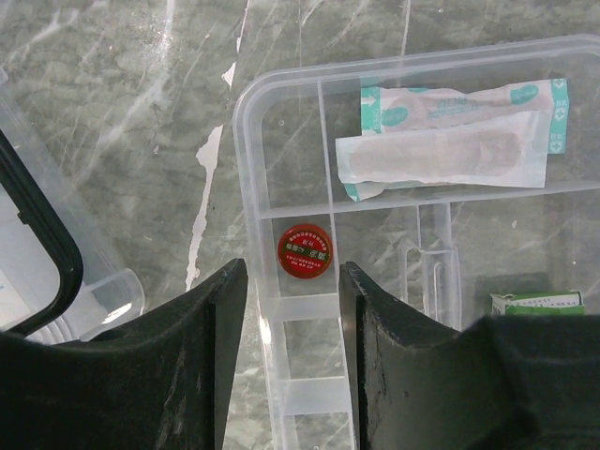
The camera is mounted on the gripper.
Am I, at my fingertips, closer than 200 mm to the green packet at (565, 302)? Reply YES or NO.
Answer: YES
